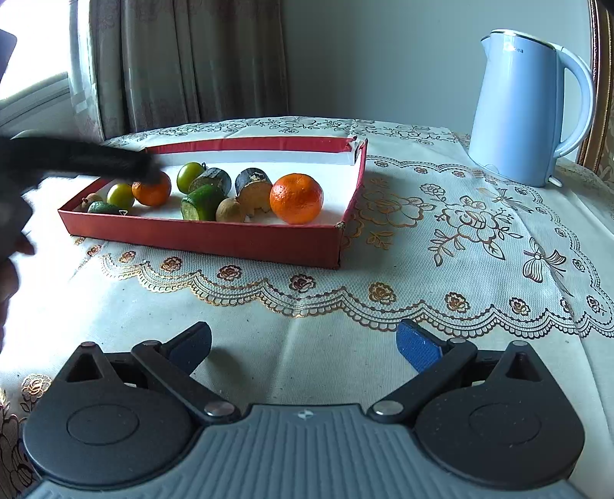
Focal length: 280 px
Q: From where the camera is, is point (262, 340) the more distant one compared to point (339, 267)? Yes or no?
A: no
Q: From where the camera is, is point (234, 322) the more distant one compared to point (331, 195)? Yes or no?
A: no
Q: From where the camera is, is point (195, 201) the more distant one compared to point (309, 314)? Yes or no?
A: yes
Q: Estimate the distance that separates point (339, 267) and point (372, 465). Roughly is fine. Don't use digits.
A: six inches
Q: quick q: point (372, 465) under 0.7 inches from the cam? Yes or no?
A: no
